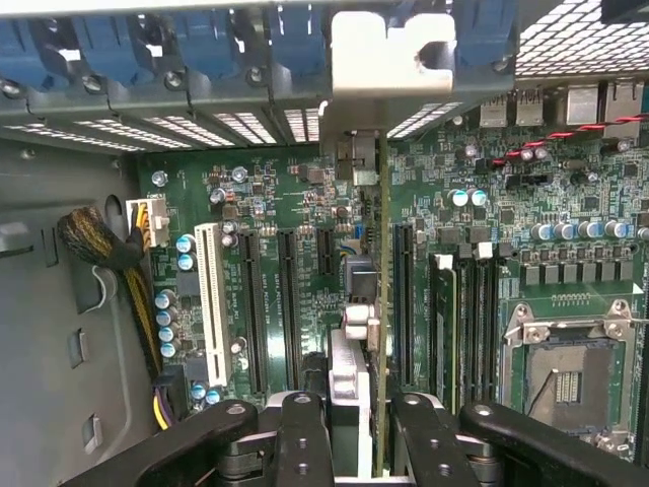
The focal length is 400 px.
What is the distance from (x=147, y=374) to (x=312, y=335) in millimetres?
95

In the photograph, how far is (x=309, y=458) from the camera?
0.079 metres

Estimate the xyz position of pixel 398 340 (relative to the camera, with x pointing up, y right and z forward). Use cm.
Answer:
(-5.1, 4.1, 22.1)

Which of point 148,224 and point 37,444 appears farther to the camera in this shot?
point 148,224

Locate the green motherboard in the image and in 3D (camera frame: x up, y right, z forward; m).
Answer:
[568, 234], at (0.007, 0.129, 0.209)

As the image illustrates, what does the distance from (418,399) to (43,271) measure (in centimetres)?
13.6

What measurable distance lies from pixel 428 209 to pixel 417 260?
0.028 metres

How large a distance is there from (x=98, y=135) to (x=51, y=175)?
1.26 inches

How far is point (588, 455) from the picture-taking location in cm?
8.1

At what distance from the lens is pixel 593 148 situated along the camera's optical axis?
21.2 cm

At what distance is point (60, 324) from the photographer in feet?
0.495

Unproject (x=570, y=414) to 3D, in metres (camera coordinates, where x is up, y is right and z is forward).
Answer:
(-0.097, 0.145, 0.231)

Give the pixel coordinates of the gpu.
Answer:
(383, 303)

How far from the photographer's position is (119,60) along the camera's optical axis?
8.8 cm

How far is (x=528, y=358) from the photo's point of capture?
225mm

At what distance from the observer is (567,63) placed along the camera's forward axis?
154mm

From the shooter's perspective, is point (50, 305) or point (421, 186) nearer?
point (50, 305)

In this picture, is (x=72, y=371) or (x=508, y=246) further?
(x=508, y=246)

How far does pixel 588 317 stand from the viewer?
0.225 meters
